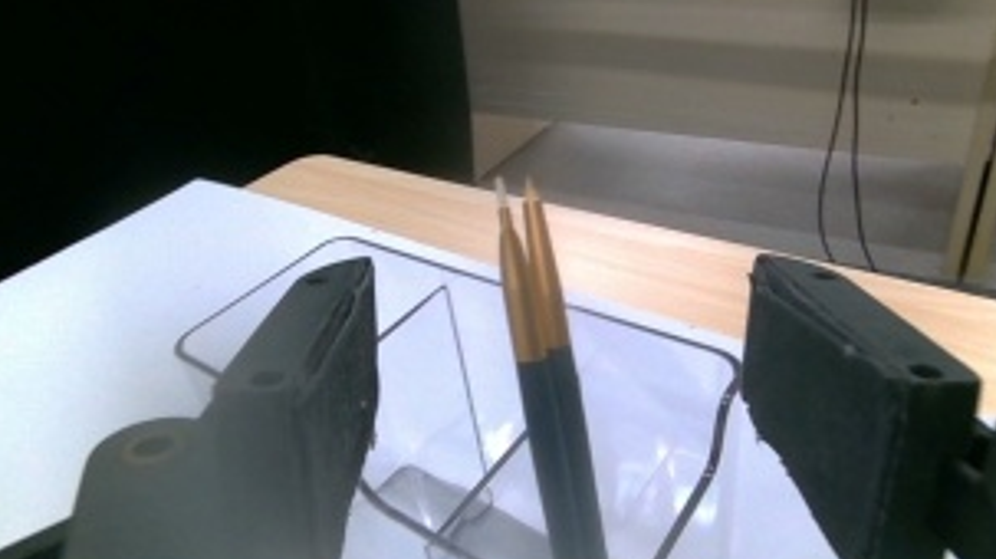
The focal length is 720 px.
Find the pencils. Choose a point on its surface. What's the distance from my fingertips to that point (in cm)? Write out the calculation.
Where the fingertips would meet: pixel (558, 306), depth ≈ 11.2 cm
Pencils: pixel (553, 402), depth ≈ 16.3 cm
Forward = object depth - fingertip depth = 16.3 - 11.2 = 5.1 cm
Right of the fingertips ≈ 0.3 cm
Down from the fingertips ≈ 2.5 cm
Total distance = sqrt(forward^2 + right^2 + down^2) = sqrt(5.1^2 + 0.3^2 + 2.5^2) = 5.7 cm
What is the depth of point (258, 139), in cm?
148.2
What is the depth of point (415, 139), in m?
1.488
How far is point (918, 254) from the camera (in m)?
1.385
